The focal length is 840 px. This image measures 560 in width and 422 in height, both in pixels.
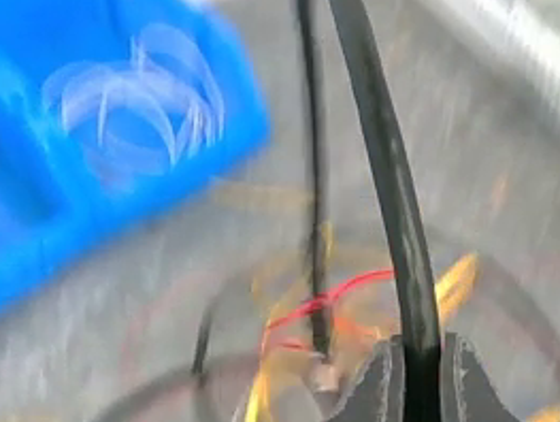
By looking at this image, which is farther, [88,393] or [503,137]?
[503,137]

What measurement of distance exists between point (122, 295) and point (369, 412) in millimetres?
554

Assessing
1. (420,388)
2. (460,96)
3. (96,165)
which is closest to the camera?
(420,388)

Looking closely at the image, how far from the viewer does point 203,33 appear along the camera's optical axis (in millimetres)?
661

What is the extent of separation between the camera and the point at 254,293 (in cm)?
64.4

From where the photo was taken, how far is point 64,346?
2.028 ft

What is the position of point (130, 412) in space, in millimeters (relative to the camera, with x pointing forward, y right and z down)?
(587, -99, 137)

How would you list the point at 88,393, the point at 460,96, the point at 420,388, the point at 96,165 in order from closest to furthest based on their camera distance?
the point at 420,388 < the point at 88,393 < the point at 96,165 < the point at 460,96

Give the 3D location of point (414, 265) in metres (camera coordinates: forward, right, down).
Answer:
(0.140, 0.023, 0.009)

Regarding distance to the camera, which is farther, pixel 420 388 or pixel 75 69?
pixel 75 69

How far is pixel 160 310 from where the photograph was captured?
2.084 ft

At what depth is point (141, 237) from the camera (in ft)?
2.21

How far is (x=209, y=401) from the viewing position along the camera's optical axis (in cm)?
59.2

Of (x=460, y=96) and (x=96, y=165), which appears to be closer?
(x=96, y=165)

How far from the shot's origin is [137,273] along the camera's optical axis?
2.149 ft

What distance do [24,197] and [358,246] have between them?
260 millimetres

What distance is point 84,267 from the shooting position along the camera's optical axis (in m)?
0.66

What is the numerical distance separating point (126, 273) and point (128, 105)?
167mm

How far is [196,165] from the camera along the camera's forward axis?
0.65m

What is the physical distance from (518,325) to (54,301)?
0.35 m

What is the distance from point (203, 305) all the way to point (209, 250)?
0.05 meters

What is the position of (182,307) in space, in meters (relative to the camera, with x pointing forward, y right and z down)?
(0.637, -0.070, 0.072)

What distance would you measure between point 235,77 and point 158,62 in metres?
0.12
